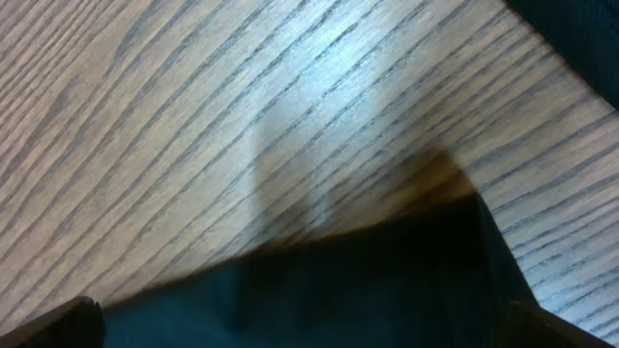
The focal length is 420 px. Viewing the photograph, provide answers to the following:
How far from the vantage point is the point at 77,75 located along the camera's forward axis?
0.582ft

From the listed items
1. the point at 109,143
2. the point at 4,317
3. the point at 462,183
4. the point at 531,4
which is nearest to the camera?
the point at 531,4

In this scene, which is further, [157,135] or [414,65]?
[157,135]

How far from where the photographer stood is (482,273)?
6.30 inches

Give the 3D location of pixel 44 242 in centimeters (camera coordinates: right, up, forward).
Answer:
(-12.8, -3.3, 19.9)

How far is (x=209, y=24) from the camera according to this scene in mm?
162

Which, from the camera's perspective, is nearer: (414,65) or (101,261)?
(414,65)

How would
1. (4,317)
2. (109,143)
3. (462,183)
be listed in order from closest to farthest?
(462,183)
(109,143)
(4,317)

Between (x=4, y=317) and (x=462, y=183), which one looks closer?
(x=462, y=183)

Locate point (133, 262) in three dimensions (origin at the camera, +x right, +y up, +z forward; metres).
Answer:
(-0.081, -0.041, 0.192)

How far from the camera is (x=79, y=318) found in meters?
0.09

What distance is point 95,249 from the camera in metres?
0.19

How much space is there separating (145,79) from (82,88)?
31mm

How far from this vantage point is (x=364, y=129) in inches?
6.31

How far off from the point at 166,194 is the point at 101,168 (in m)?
0.03

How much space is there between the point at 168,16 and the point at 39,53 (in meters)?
0.06

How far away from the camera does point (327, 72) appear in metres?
0.16

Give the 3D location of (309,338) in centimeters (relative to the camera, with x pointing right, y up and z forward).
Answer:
(0.0, -6.9, 17.9)

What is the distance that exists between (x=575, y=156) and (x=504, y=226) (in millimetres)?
34

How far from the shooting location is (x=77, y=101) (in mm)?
180

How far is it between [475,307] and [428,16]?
109 millimetres

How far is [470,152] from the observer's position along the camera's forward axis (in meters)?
0.15

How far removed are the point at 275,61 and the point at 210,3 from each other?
0.112ft
